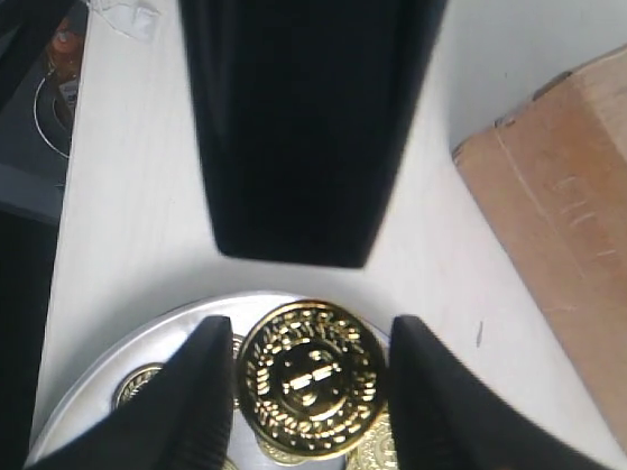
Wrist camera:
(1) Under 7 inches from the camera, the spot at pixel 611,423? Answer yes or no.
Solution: No.
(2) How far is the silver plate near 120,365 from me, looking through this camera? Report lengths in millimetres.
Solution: Around 255 millimetres.
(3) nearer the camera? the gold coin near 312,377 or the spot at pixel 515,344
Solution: The gold coin near 312,377.
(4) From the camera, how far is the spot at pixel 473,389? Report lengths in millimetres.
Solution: Around 88 millimetres.
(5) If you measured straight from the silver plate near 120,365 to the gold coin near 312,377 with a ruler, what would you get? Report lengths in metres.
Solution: Around 0.156 metres.
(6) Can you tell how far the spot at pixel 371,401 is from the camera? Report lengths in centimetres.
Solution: Around 12.8 centimetres.
